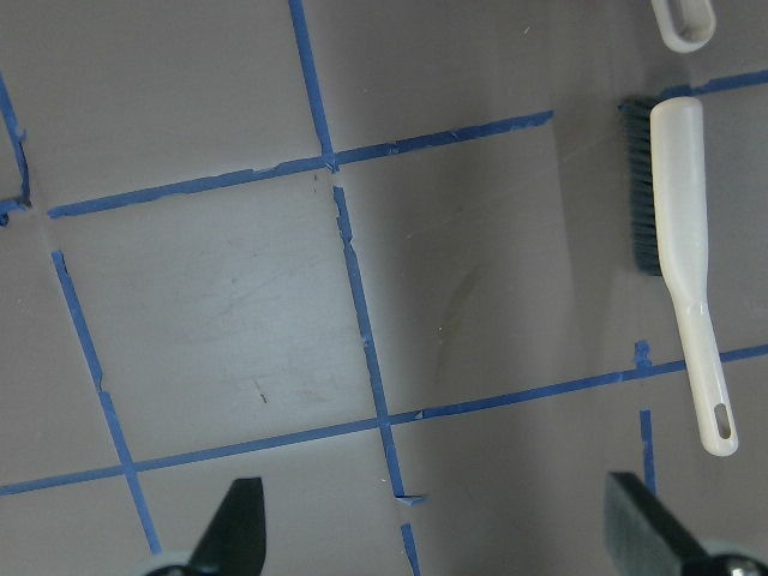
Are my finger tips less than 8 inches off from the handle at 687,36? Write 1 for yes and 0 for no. 0
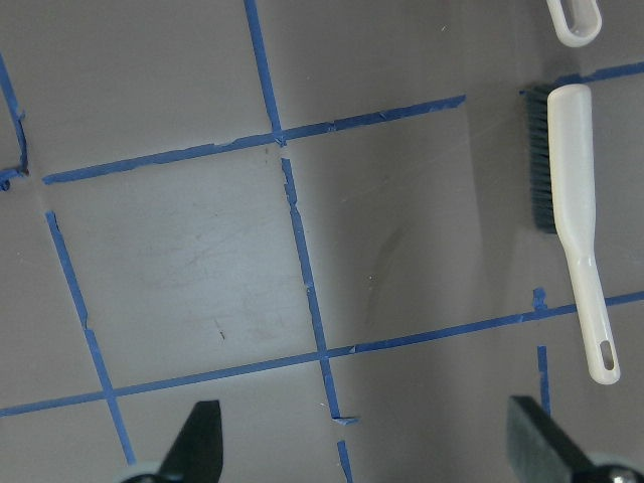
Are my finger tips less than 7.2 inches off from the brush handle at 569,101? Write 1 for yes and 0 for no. 0
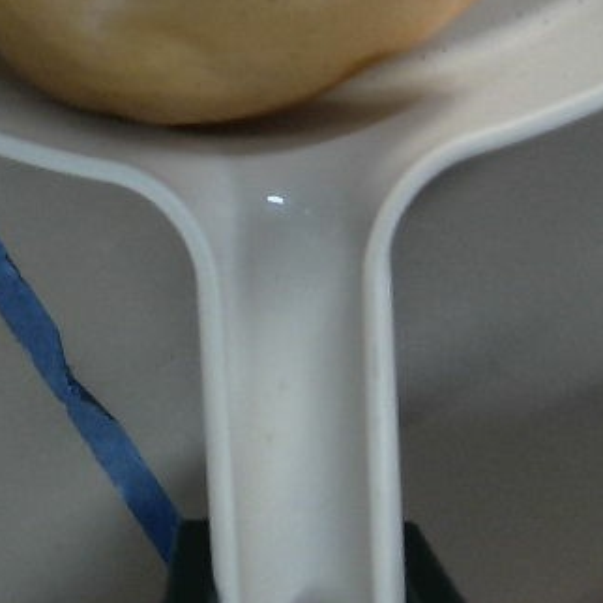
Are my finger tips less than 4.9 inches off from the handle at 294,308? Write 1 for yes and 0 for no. 1
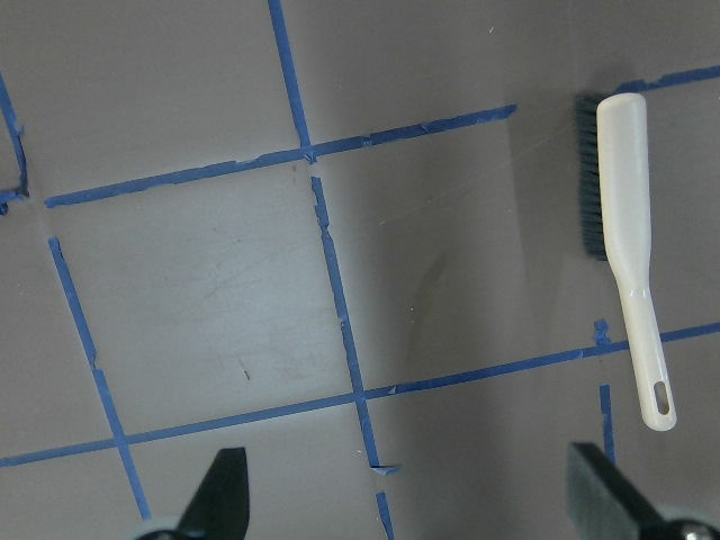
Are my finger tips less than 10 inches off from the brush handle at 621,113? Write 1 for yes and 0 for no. 0
